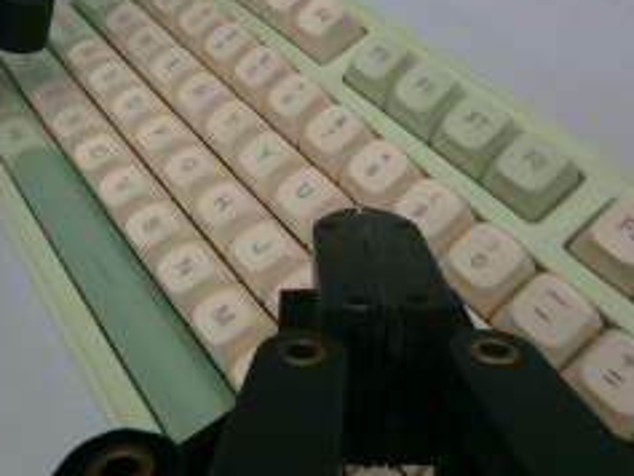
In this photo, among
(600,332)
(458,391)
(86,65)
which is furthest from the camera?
(86,65)

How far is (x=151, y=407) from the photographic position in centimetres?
13.9

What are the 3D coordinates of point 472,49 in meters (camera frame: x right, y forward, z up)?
(0.059, 0.218, 0.071)

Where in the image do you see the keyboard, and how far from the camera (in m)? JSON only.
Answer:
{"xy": [279, 140], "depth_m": 0.168}

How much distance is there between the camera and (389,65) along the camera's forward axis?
0.17 metres

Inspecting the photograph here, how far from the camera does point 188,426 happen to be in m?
0.13

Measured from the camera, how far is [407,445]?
0.264 ft

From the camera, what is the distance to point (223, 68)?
19.0cm

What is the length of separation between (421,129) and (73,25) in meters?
0.14

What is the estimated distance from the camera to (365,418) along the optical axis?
3.14 inches

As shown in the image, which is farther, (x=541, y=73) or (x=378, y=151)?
(x=541, y=73)

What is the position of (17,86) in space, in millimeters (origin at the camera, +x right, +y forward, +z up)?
(-111, 210, 56)

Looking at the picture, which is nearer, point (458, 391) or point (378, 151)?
point (458, 391)

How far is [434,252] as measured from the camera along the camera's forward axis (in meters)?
0.14

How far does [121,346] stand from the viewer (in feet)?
0.48

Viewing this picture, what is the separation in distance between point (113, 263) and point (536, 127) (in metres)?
0.12

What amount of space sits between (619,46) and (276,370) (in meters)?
0.20

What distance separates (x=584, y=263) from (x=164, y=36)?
0.508ft
